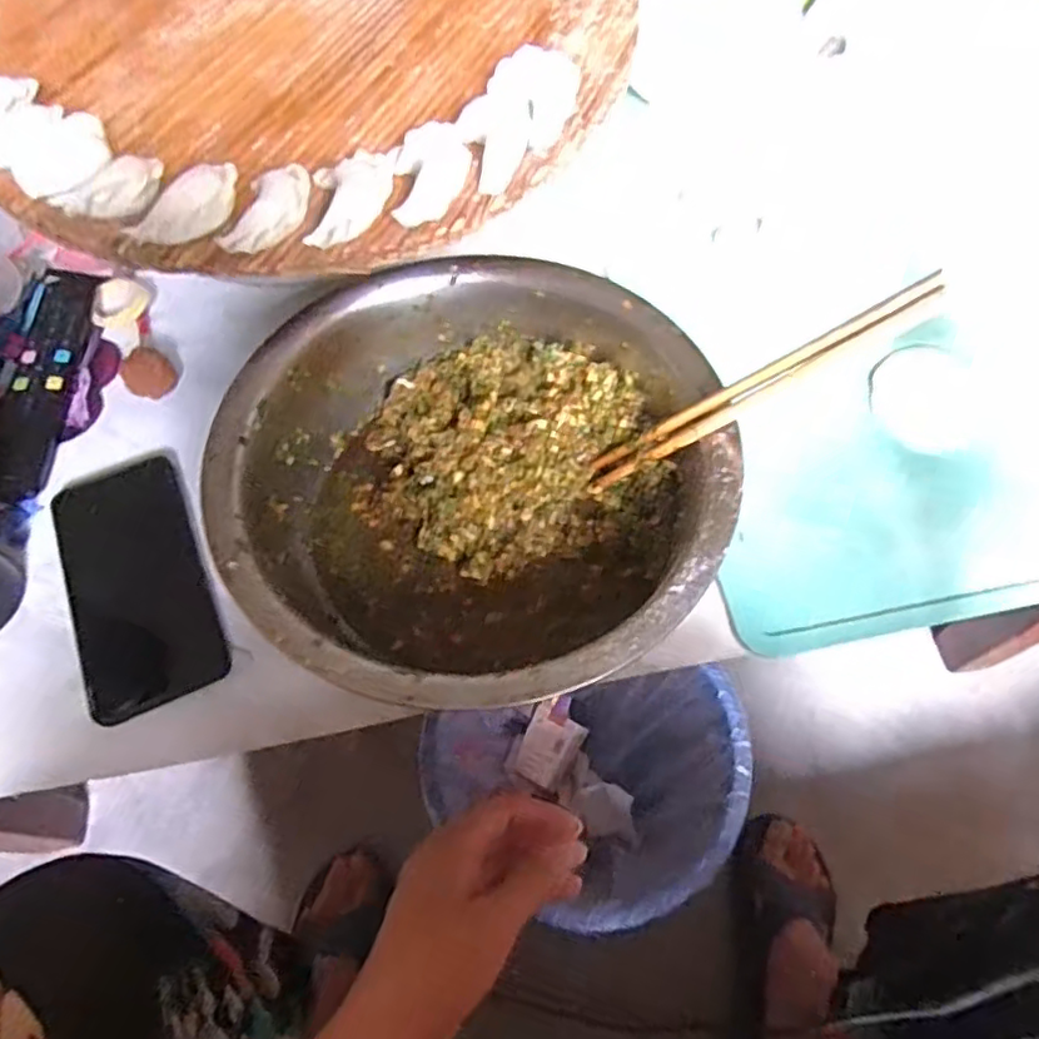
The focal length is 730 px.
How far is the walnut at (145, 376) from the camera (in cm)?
50.2
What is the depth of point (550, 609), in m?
0.364
